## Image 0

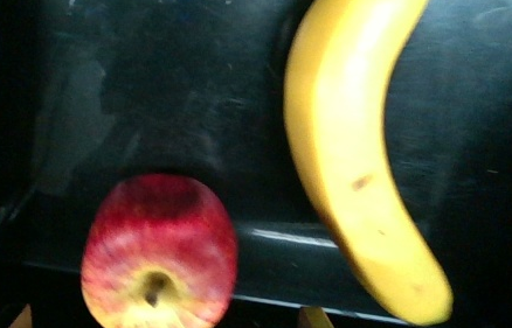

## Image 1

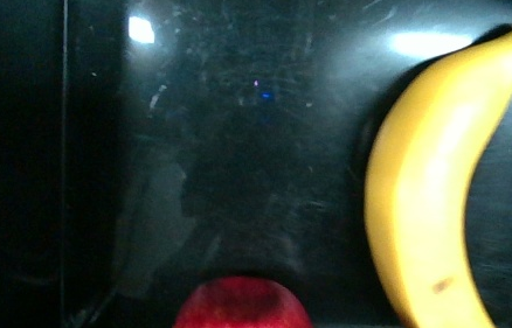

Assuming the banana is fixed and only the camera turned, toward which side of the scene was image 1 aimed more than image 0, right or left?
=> left
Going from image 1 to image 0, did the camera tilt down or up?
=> down
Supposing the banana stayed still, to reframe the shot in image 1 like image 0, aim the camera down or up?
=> down
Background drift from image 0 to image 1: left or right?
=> right
